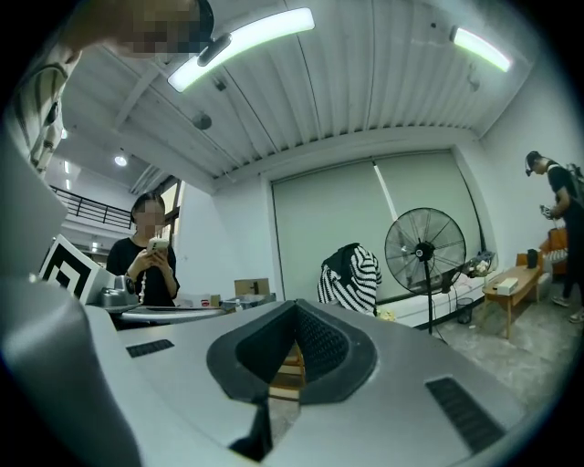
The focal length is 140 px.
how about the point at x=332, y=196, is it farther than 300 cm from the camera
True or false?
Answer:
false
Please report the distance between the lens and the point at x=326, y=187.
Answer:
198 cm
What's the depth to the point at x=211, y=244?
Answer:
221 cm
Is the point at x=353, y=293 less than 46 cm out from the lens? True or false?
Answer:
false
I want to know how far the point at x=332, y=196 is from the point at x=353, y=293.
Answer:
135 cm
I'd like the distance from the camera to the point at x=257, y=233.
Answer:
196 cm
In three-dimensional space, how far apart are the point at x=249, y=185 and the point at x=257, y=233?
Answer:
87 cm
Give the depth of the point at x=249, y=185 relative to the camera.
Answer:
218 cm
